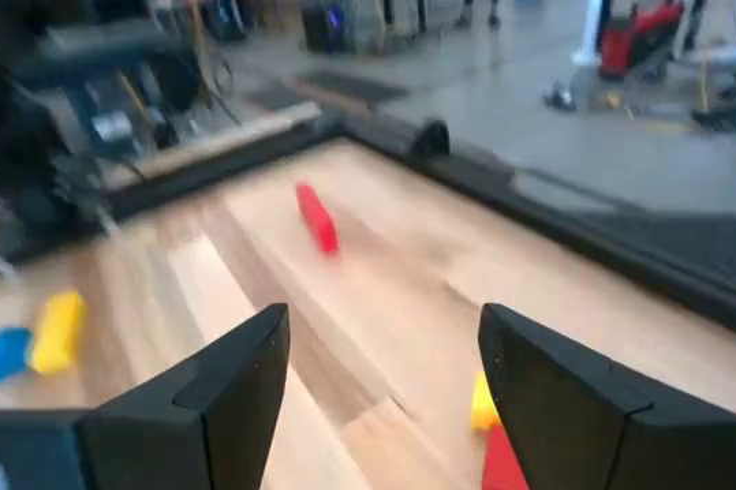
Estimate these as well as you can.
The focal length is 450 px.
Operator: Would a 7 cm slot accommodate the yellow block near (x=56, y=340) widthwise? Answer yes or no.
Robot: yes
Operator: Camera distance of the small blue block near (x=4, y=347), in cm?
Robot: In camera coordinates, the small blue block near (x=4, y=347) has a depth of 33.4 cm.
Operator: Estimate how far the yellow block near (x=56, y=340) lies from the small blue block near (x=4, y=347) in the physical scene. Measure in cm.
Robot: The distance separating the small blue block near (x=4, y=347) and the yellow block near (x=56, y=340) is roughly 3.9 cm.
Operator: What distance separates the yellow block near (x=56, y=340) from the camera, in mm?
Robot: The depth of the yellow block near (x=56, y=340) is 336 mm.
